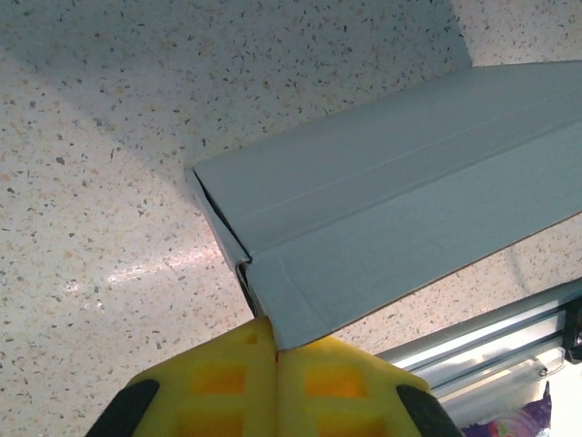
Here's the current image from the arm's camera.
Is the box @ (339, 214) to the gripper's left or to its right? right
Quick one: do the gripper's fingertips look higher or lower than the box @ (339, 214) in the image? lower
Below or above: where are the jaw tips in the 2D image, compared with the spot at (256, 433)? above
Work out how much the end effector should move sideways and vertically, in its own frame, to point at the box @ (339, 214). 17 mm right / 25 mm up
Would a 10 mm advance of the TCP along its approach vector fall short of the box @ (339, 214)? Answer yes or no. yes
